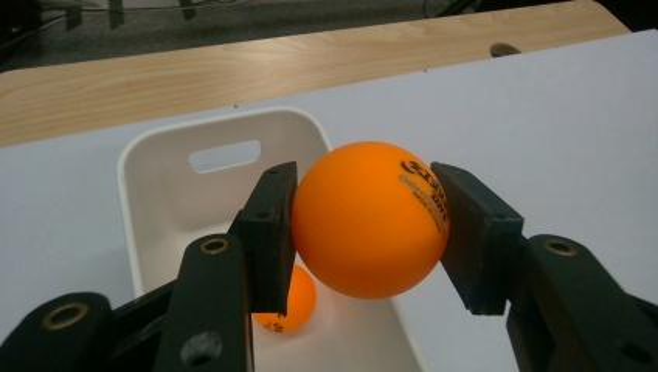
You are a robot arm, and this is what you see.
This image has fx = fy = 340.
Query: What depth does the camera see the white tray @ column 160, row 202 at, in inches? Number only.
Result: 7.6
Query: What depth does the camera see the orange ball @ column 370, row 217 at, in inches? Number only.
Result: 3.1
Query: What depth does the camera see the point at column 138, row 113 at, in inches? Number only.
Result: 11.9
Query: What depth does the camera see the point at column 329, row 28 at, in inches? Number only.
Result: 56.4
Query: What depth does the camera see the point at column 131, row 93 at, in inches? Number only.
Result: 12.3
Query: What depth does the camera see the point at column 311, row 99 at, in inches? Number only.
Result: 12.4
